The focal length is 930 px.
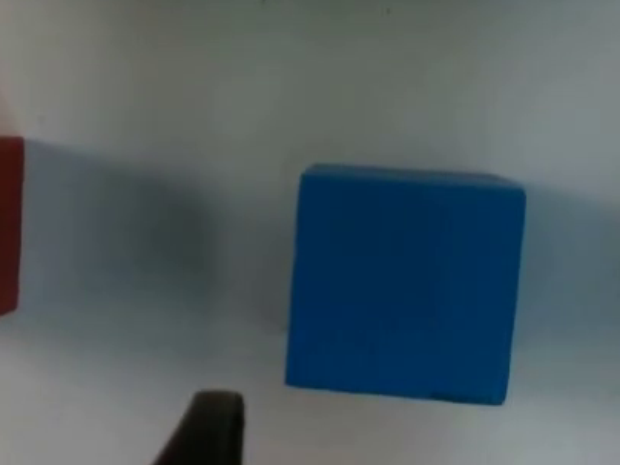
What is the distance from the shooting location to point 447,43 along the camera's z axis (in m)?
0.26

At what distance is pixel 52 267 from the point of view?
0.883 feet

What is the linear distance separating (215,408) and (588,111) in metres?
0.18

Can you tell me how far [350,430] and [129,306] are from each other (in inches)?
2.85

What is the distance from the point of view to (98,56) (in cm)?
26.3

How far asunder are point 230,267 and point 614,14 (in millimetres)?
125

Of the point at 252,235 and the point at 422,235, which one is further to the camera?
the point at 252,235

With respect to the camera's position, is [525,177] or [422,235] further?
[525,177]

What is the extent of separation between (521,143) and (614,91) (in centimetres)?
2.8

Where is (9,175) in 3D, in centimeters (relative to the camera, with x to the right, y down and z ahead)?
(-8.3, -1.6, 25.7)

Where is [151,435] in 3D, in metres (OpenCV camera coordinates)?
(-0.046, 0.059, 0.271)

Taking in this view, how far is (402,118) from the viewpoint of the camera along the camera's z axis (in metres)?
0.26

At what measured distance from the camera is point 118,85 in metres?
0.26

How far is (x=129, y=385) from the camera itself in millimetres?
270

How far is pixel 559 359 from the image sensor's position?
261 millimetres

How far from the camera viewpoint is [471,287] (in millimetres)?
210

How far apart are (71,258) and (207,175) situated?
47mm

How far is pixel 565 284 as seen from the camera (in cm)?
25.9

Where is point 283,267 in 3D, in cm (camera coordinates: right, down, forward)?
(-0.8, 1.0, 26.4)

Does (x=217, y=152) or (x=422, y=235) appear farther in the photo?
(x=217, y=152)
